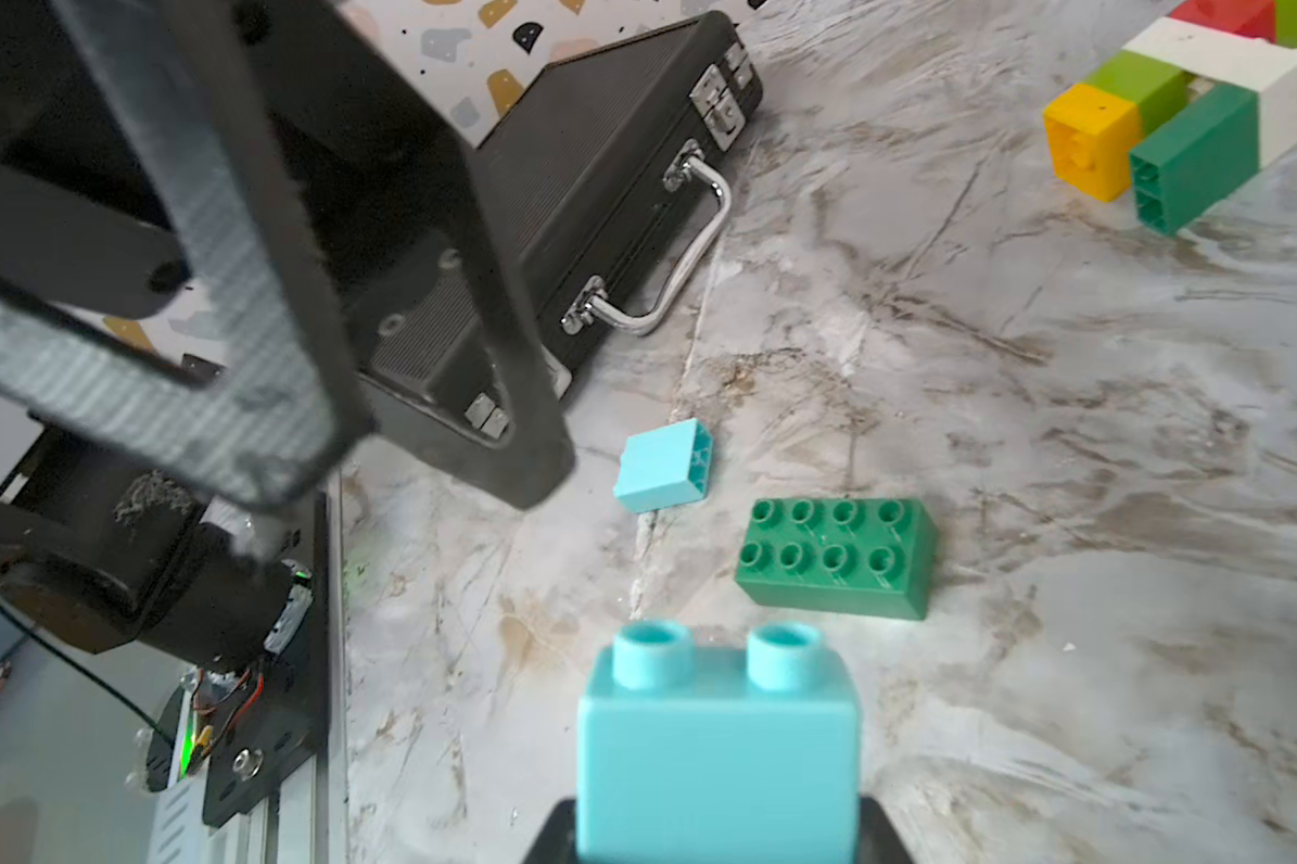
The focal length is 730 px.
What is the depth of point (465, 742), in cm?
30.5
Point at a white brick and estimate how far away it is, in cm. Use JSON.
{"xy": [1243, 61], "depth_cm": 25.8}
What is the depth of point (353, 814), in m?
0.315
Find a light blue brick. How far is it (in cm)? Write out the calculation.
Pixel: (722, 735)
Edges: (578, 830), (856, 833)
Size in pixels = sqrt((856 - 578)^2 + (833 - 830)^2) = 278 px
Real size ≈ 3.1 cm
Distance from the camera = focal length * real size / size in pixels = 730 * 3.1 / 278 = 8.1 cm
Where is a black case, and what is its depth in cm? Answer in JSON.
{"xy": [584, 215], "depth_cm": 39.3}
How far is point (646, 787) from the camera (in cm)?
8.0
